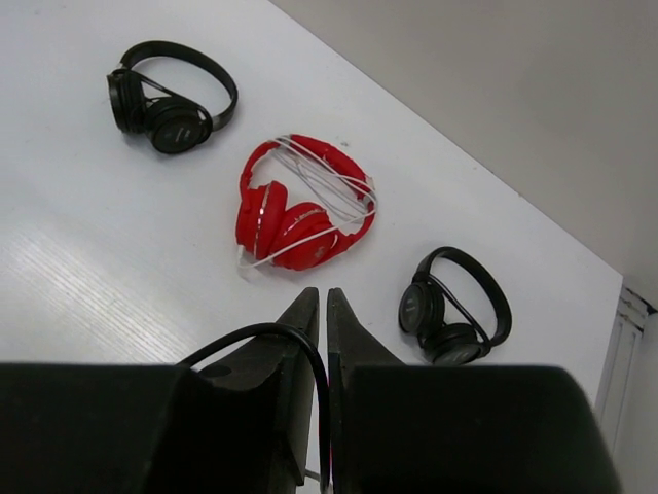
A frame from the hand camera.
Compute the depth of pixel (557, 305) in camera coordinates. About 633mm.
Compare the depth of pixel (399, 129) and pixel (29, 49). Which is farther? Pixel (399, 129).
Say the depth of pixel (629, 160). About 544mm.
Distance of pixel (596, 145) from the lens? About 553mm.
